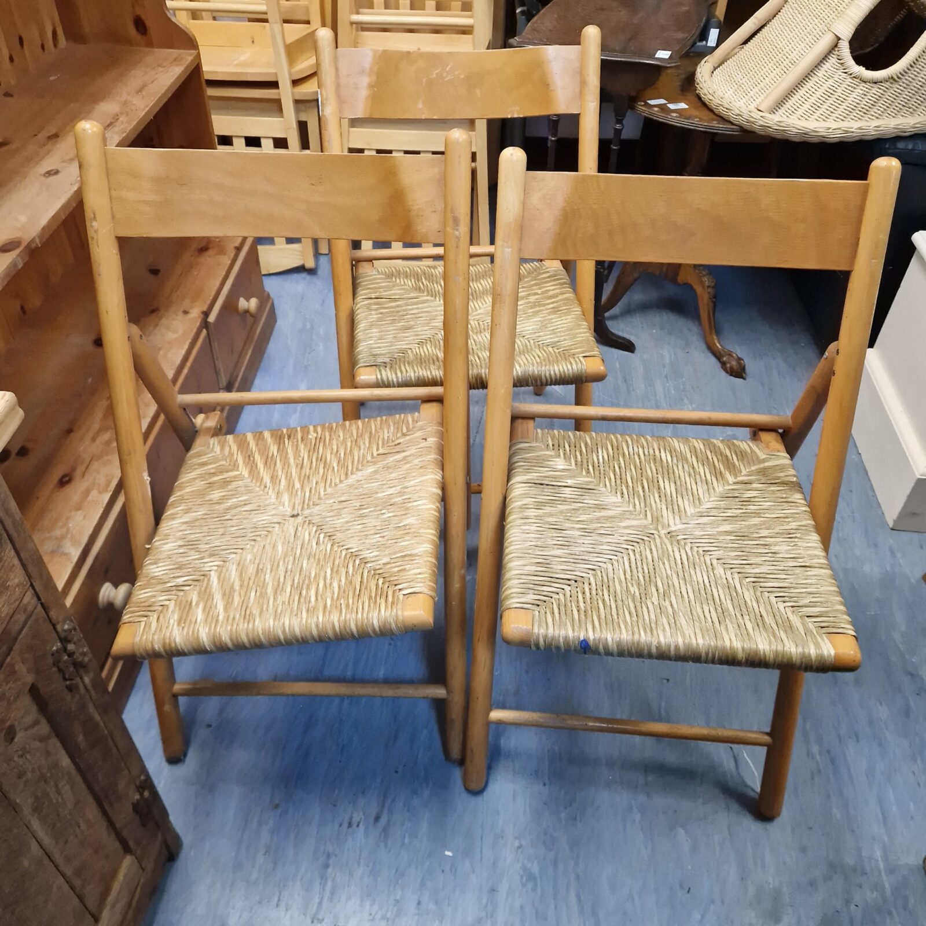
The straight-line distance between the chair backrest slat at x=694, y=219 and the chair back upright post at x=495, y=458 is 0.35m.
From the lens, the chair backrest slat at x=694, y=219 is about 1.32m away.
From the lens, the chair back upright post at x=495, y=458 is about 1.40m away.
In this image, the depth of the point at x=252, y=189 is roughly 1.36m.
Along the camera's viewing axis, the point at x=591, y=612 is 1.28m out.
Looking through the camera, the point at x=772, y=551 is about 1.36m away.
The z-distance from the camera to the point at x=570, y=492 is 1.43m.
The vector from the point at x=252, y=189 to the point at x=772, y=551 has a length of 0.73m.
